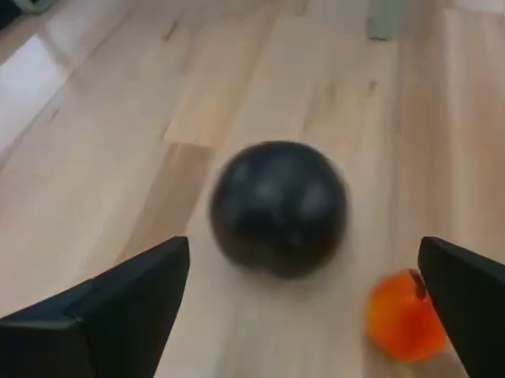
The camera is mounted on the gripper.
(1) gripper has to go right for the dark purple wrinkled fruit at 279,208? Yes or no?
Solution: no
